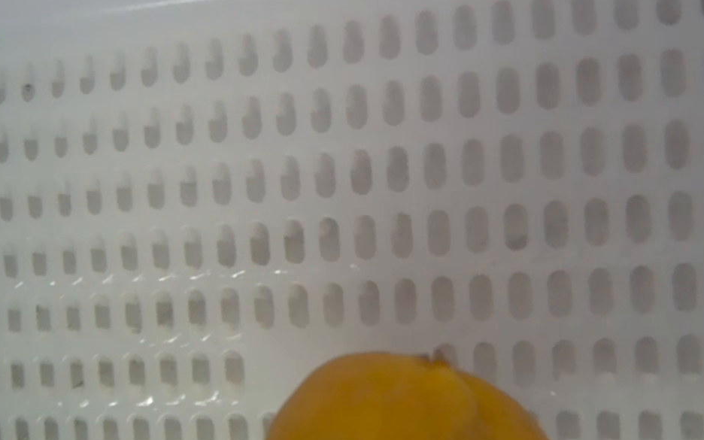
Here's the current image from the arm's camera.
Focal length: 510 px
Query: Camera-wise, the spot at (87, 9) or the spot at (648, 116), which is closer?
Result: The spot at (648, 116)
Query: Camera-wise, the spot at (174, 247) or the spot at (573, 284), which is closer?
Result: The spot at (573, 284)
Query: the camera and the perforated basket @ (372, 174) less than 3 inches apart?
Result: No
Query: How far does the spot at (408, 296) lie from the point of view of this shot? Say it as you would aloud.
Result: Five inches
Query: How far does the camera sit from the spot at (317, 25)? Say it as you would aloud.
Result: Five inches
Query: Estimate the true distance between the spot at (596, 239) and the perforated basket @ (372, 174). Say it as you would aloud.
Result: Two inches
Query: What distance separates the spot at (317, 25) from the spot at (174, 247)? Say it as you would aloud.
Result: Three inches
